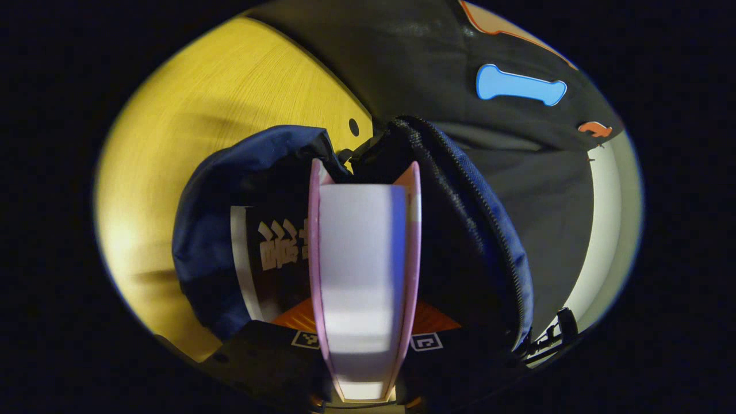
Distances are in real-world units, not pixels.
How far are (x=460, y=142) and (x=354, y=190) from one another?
0.351 metres

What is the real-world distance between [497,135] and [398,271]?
378mm

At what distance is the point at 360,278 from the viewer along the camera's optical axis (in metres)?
0.061

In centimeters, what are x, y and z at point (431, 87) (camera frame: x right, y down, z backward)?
(9.4, -21.0, -20.5)

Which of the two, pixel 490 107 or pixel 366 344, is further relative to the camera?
pixel 490 107

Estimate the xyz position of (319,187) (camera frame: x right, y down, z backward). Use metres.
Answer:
(-0.017, -0.009, -0.062)

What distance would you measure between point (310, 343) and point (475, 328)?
0.082 meters

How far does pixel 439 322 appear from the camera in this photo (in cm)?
7.6

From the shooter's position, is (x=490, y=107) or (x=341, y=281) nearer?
(x=341, y=281)

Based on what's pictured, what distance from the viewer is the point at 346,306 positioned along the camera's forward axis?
0.060m

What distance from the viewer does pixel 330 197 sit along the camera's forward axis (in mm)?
62

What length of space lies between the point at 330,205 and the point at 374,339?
65 mm

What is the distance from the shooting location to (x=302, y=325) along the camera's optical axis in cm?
7.5

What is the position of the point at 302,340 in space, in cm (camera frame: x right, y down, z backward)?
(-3.1, 6.8, -6.0)

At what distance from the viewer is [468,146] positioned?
321 mm

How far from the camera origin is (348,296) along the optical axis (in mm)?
60

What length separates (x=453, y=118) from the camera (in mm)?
259

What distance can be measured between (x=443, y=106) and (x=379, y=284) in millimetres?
309

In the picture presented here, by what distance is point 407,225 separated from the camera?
0.062 m

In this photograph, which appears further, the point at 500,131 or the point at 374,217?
the point at 500,131
